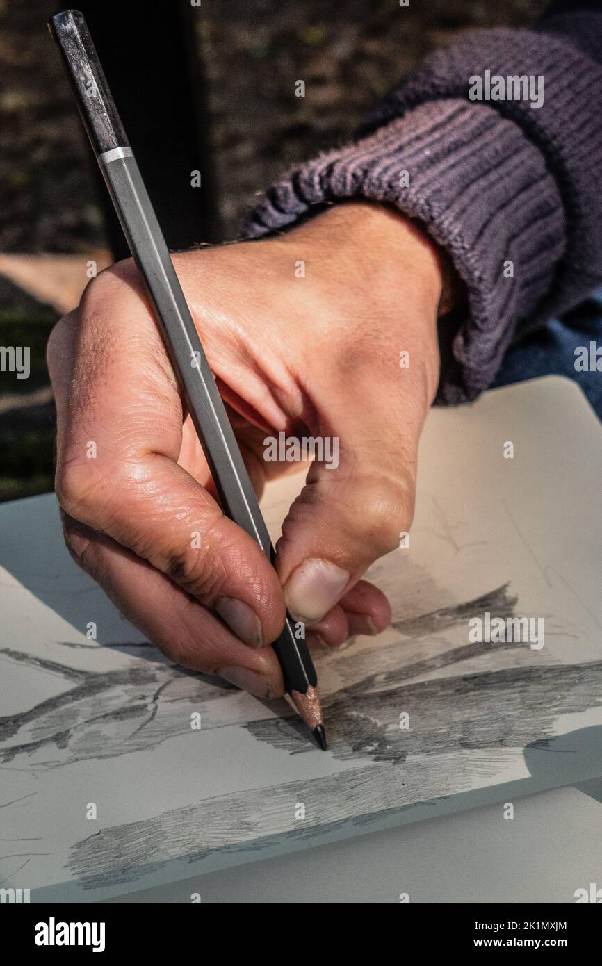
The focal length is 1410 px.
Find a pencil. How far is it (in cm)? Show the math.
Position in the image: (176, 329)
Opposite edges: (66, 15), (321, 746)
Size in the image = √((321 - 66)² + (746 - 15)²) = 774 px
Physical size ≈ 16.6 cm
Distance = focal length · physical size / size in the image = 1410 · 16.6 / 774 = 30.2 cm
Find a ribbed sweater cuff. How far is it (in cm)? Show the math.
Position in the image: (453, 208)
Opposite edges: (363, 139), (540, 296)
Size in the image = √((540 - 363)² + (296 - 139)²) = 237 px
Physical size ≈ 6.3 cm
Distance = focal length · physical size / size in the image = 1410 · 6.3 / 237 = 37.5 cm
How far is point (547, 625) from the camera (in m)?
0.32
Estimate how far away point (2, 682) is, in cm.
32.1
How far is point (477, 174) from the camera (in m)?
0.38
